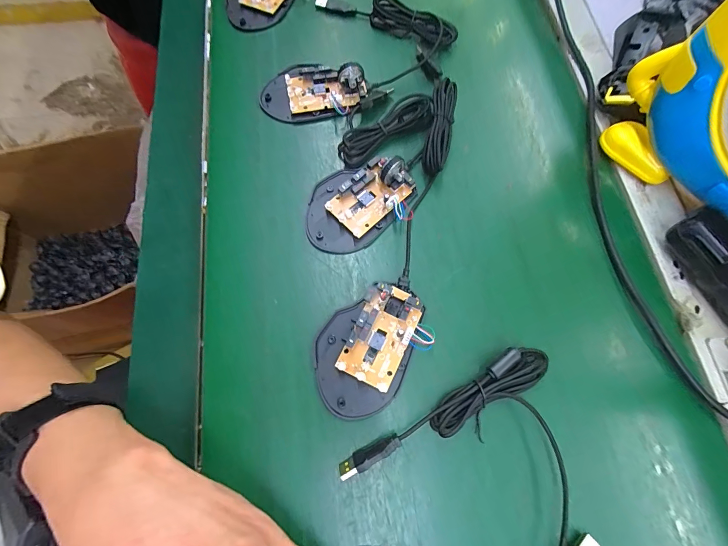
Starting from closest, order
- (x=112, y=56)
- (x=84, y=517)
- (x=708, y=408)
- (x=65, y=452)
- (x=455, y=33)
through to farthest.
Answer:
(x=84, y=517) → (x=65, y=452) → (x=708, y=408) → (x=455, y=33) → (x=112, y=56)

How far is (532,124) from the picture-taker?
0.357m

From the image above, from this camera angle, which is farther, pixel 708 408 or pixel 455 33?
pixel 455 33

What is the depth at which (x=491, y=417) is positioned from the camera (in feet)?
0.857

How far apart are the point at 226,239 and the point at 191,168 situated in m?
0.073

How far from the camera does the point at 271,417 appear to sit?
0.839 ft

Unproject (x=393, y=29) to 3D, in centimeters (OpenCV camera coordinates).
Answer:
(3.3, -27.7, 39.6)

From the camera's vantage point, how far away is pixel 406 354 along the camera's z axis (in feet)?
0.901

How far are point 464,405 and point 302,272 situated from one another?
0.167m

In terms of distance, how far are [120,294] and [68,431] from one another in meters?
0.522

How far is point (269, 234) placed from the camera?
318mm

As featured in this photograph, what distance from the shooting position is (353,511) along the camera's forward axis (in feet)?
0.795

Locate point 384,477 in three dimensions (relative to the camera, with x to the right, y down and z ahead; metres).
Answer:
(0.015, 0.146, 0.250)

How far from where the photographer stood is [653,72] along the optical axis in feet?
0.981

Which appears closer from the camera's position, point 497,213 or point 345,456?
point 345,456

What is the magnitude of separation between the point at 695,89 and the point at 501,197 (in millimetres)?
158

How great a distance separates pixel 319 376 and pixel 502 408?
5.55 inches

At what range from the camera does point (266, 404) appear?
26.0 centimetres

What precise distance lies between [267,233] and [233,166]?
8.4 cm

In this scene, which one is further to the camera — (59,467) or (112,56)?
(112,56)

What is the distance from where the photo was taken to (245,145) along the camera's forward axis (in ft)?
1.145

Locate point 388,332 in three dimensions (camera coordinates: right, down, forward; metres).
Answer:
(0.019, 0.048, 0.279)

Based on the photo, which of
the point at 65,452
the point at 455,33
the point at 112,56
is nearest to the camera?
the point at 65,452
